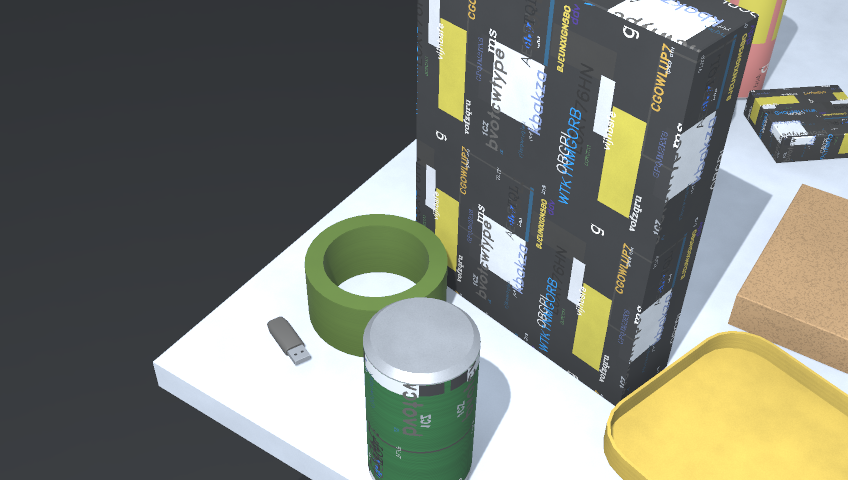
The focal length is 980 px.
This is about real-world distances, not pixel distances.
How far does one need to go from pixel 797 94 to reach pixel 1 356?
125.5cm

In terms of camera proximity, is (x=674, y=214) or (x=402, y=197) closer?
(x=674, y=214)

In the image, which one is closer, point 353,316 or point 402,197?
point 353,316

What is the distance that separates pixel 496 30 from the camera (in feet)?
1.901

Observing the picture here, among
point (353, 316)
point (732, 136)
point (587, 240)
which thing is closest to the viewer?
point (587, 240)

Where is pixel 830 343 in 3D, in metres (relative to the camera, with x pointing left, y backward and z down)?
(-0.283, -0.682, 0.072)

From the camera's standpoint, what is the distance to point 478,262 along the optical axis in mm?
705

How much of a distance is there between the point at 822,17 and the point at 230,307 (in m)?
0.739

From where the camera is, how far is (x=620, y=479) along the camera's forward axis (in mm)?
621

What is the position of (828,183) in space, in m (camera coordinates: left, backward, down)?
(-0.352, -0.854, -0.049)

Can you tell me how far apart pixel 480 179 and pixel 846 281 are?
28.6cm

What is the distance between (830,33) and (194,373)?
0.768 meters

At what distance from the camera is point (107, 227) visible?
1804 millimetres

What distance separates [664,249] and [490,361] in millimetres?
170

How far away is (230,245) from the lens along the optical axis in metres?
1.771

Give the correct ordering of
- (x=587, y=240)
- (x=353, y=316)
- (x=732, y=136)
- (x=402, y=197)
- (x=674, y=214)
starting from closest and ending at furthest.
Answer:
(x=674, y=214) < (x=587, y=240) < (x=353, y=316) < (x=402, y=197) < (x=732, y=136)

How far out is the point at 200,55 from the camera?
226.4cm

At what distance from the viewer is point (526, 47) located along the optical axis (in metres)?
0.568

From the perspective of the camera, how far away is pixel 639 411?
65.8 cm

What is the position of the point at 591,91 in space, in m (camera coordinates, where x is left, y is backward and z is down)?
(-0.093, -0.546, -0.083)

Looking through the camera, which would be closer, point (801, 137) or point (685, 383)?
point (685, 383)

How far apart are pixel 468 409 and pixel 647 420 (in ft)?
0.510

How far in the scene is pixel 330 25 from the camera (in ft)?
7.794
